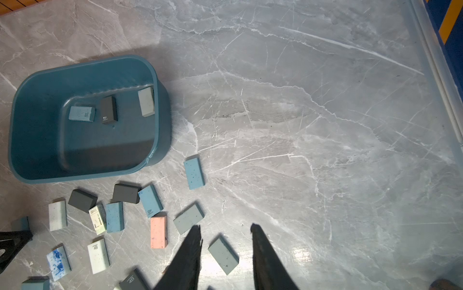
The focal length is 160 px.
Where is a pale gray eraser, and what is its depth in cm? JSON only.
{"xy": [145, 94], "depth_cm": 29.0}
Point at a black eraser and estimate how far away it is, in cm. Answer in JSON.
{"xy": [108, 102], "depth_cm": 29.7}
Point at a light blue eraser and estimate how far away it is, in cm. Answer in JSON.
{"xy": [148, 195], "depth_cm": 27.0}
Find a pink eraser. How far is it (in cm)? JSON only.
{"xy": [158, 221], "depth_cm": 26.4}
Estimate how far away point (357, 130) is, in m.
0.253
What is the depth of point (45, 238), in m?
0.295
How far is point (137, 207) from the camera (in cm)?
28.1
